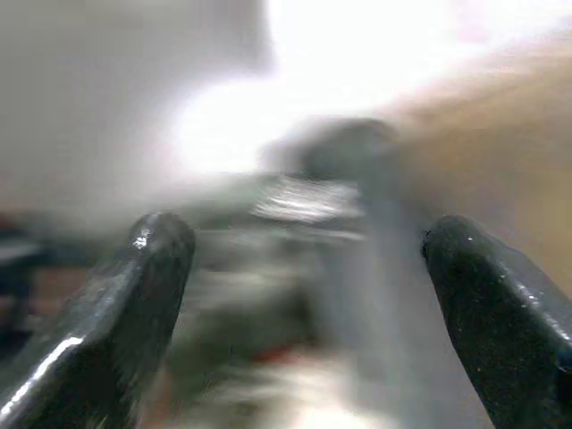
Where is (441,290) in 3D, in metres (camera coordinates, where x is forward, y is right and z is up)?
(0.089, 0.039, -0.020)

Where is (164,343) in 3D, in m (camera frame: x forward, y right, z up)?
(0.079, -0.027, -0.030)

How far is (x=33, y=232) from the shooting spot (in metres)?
0.811

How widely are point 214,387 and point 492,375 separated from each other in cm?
85.1

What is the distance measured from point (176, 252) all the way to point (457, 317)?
0.067m

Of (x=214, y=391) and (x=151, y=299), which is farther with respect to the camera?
(x=214, y=391)

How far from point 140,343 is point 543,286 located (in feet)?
0.244

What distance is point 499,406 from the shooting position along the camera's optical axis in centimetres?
6.9

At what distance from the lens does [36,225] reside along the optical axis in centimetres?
80.4

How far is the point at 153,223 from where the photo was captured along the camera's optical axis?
8.5 cm

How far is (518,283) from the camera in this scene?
0.064 m

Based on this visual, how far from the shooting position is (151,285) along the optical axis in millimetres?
71

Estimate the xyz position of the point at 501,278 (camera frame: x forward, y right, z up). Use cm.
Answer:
(6.7, 4.1, -1.3)

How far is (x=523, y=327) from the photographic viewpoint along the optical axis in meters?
0.061

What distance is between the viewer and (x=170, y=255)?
3.19 inches

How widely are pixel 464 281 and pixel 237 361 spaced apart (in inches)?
32.75

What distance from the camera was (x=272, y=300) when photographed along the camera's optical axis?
0.838 m

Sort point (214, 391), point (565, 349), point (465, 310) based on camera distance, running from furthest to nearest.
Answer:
point (214, 391) > point (465, 310) > point (565, 349)

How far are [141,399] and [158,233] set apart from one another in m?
0.034

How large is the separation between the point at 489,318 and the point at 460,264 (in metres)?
0.013

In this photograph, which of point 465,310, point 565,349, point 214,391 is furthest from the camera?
point 214,391

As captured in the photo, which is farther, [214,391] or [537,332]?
[214,391]

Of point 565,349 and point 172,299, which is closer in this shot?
point 565,349
